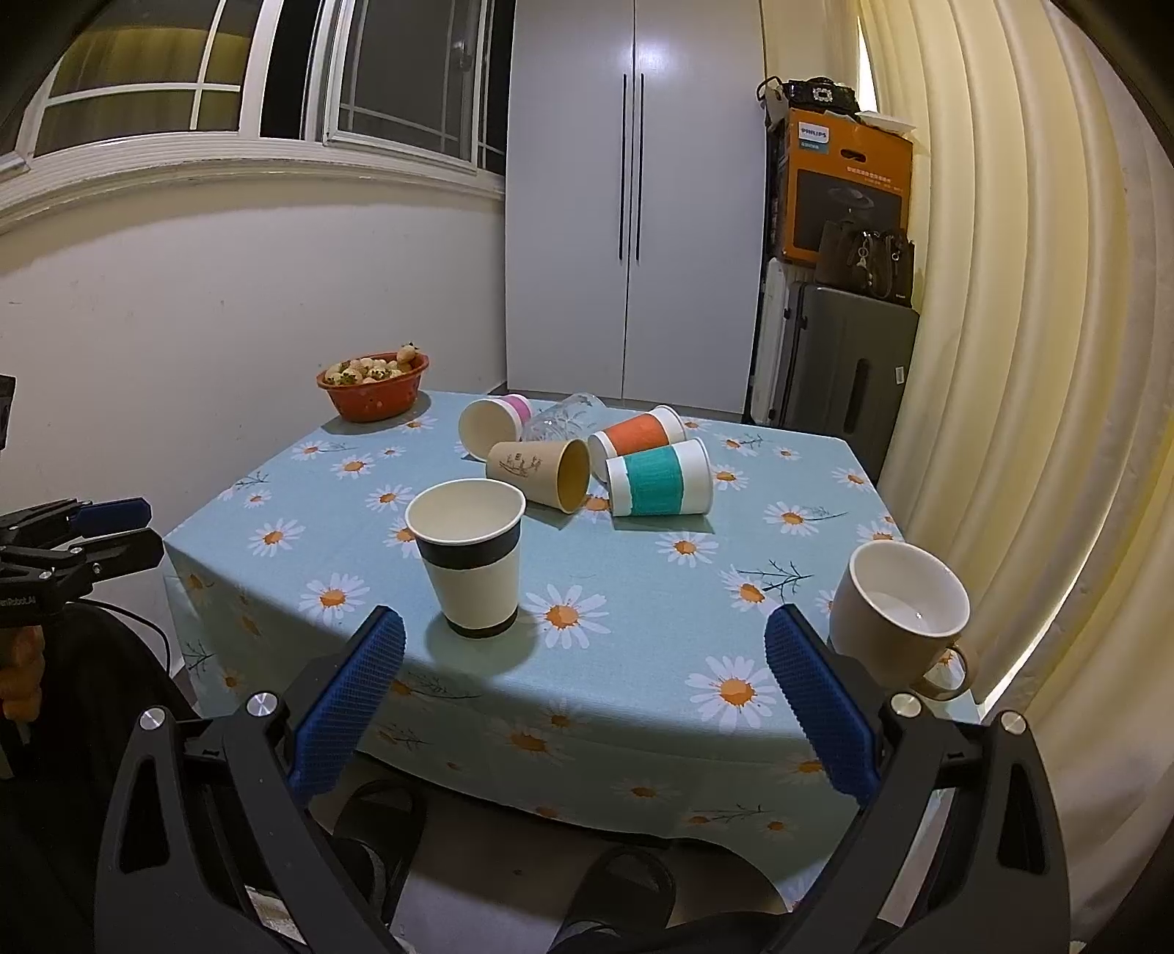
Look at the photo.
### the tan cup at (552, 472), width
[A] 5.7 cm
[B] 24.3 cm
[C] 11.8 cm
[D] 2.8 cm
A

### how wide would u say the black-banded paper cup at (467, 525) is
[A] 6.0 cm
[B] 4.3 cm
A

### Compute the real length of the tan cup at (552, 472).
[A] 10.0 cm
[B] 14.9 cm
A

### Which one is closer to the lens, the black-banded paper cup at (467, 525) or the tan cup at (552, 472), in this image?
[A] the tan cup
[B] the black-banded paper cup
B

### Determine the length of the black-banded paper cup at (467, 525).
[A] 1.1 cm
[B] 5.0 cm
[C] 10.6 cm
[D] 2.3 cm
C

